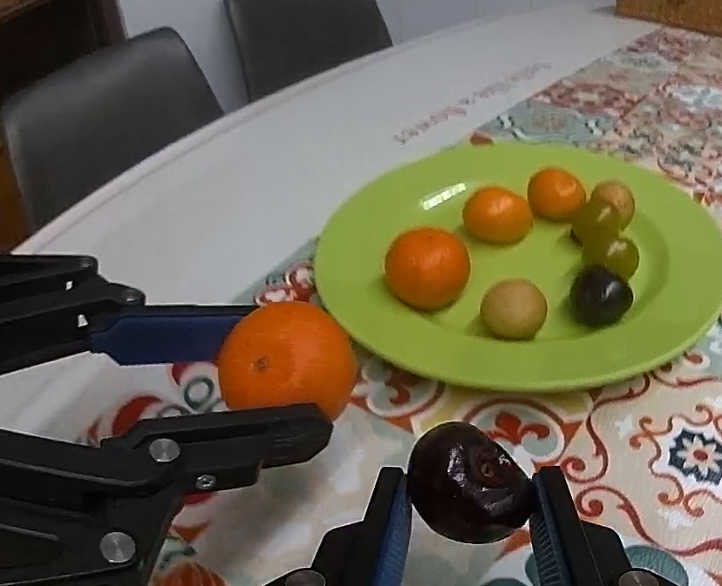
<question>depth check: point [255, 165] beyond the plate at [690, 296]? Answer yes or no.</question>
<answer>Yes</answer>
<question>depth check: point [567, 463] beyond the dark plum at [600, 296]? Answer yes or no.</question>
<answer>No</answer>
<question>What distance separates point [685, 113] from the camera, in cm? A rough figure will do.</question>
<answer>42 cm</answer>
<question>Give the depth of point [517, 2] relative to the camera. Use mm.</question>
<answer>1673 mm</answer>
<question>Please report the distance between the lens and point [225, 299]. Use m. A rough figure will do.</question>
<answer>0.30 m</answer>
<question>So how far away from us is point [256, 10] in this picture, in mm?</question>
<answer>990 mm</answer>
